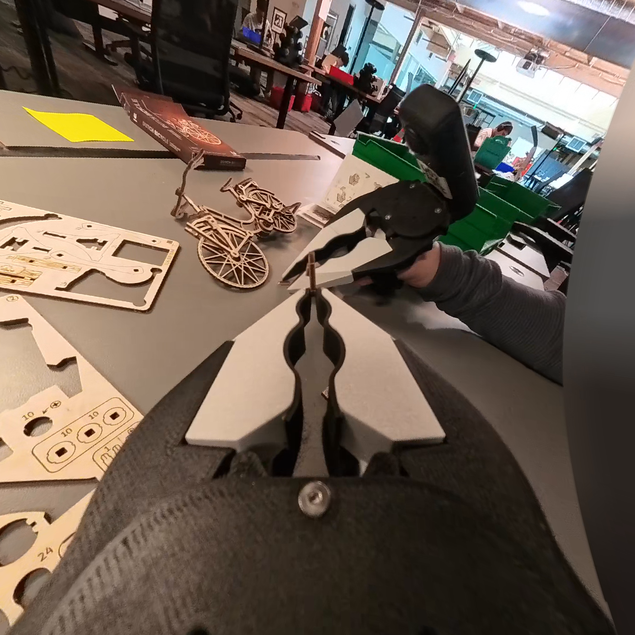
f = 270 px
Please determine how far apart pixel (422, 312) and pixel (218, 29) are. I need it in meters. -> 2.230
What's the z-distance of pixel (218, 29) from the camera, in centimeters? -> 157.9
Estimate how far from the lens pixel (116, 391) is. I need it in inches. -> 5.7
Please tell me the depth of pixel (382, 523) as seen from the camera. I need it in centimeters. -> 4.7
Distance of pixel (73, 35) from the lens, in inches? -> 126.3
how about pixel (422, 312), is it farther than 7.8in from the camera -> Yes.
